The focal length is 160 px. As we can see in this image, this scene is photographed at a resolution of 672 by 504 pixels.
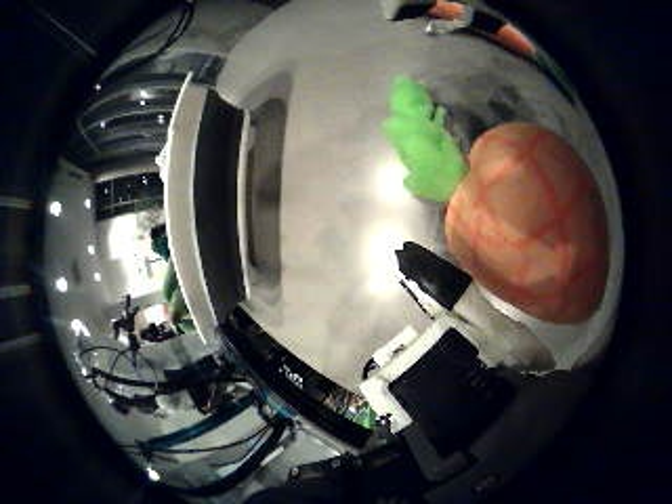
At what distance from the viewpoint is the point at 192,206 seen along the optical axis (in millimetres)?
128

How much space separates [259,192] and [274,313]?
0.654 ft

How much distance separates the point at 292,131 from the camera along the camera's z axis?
6.11 inches

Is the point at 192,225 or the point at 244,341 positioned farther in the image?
the point at 244,341

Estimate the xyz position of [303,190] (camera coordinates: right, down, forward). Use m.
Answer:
(-0.032, -0.063, 0.162)

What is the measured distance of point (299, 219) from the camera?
17.3 cm

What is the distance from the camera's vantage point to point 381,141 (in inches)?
4.24

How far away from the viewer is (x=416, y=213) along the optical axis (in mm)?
105

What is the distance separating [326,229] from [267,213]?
0.102 meters

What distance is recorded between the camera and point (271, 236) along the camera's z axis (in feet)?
0.686

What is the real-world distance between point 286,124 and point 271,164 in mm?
55

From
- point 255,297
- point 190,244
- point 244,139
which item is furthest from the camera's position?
point 255,297

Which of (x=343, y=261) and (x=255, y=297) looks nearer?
(x=343, y=261)

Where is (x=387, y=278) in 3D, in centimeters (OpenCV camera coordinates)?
(4.6, 2.5, 12.8)

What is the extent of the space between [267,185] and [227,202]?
0.058 meters

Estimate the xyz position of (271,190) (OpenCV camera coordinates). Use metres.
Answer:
(-0.080, -0.077, 0.192)

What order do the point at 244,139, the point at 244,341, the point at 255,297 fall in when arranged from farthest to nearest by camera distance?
the point at 244,341 → the point at 255,297 → the point at 244,139

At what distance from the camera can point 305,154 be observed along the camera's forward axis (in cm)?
15.1

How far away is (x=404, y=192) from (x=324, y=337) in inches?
7.36

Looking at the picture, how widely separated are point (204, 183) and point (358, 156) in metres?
0.167

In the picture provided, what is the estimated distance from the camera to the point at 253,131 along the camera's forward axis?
0.188 meters

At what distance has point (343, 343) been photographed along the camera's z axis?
6.75 inches
